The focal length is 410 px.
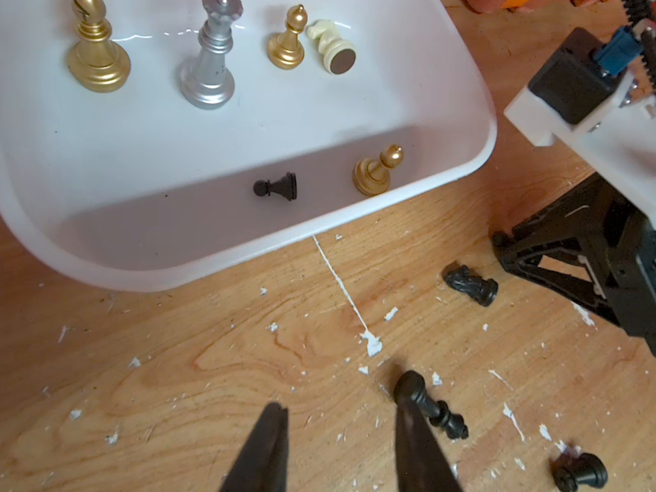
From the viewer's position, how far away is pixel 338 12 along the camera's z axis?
0.914 feet

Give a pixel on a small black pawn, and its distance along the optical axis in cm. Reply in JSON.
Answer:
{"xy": [276, 185], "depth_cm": 23.0}

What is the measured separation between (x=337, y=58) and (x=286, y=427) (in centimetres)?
22.7

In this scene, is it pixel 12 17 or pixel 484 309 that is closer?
pixel 12 17

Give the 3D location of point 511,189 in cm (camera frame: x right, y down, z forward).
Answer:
(14.4, -4.2, 31.2)

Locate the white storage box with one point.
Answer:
[155, 268]

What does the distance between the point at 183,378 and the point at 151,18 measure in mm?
184

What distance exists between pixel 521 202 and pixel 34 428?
1.038 ft

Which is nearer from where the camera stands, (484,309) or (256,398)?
(256,398)

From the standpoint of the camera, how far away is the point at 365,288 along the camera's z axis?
0.800ft

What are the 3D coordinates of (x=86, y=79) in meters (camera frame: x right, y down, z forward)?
(-0.125, -0.082, 0.206)

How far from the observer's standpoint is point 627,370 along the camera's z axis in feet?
0.987

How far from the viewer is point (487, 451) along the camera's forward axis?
0.797ft

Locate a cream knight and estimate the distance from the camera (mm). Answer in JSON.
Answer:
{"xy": [329, 43], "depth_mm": 263}

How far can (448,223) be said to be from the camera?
0.280 meters

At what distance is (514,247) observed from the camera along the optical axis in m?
0.273

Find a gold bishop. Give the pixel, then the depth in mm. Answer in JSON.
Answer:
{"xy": [96, 40], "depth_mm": 190}

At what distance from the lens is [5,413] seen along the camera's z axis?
173 mm

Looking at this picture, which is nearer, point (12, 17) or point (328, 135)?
point (12, 17)

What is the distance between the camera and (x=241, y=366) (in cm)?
20.8

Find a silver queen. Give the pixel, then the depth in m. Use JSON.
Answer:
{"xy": [211, 52], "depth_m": 0.200}

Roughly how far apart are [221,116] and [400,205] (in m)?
0.126
